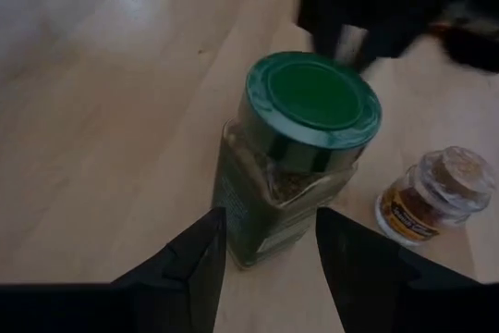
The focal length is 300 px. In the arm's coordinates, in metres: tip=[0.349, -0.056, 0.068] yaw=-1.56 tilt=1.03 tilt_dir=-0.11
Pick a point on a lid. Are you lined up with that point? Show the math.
Lid: pixel (313, 100)
Spot straight below the gripper: (272, 221)
Error right in the picture ≈ 0.002 m
Error up in the picture ≈ 0.018 m
Picture right, in the arm's axes = (cos(yaw), sin(yaw)) = (cos(-1.56), sin(-1.56)) = (0.011, -1.000)
Picture up, in the arm's axes = (-sin(yaw), cos(yaw)) = (1.000, 0.011)
Move = error right × picture right + error up × picture up = 0.002 × (0.011, -1.000) + 0.018 × (1.000, 0.011) = (0.018, -0.002) m
Target = tip + move = (0.349, -0.056) + (0.018, -0.002) = (0.367, -0.058) m
Length of the move = √(0.018² + (-0.002)²) = 0.018 m
Lined up (within 0.02 m)? 0.018 < 0.02, so yes
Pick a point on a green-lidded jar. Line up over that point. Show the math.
Green-lidded jar: pixel (297, 137)
Spot straight below the gripper: (272, 221)
Error right in the picture ≈ -0.004 m
Error up in the picture ≈ 0.004 m
Picture right, in the arm's axes = (cos(yaw), sin(yaw)) = (cos(-1.56), sin(-1.56)) = (0.011, -1.000)
Picture up, in the arm's axes = (-sin(yaw), cos(yaw)) = (1.000, 0.011)
Move = error right × picture right + error up × picture up = -0.004 × (0.011, -1.000) + 0.004 × (1.000, 0.011) = (0.004, 0.004) m
Target = tip + move = (0.349, -0.056) + (0.004, 0.004) = (0.353, -0.052) m
Length of the move = √(0.004² + 0.004²) = 0.006 m
Already lined up (within 0.02 m)? 0.006 < 0.02, so yes
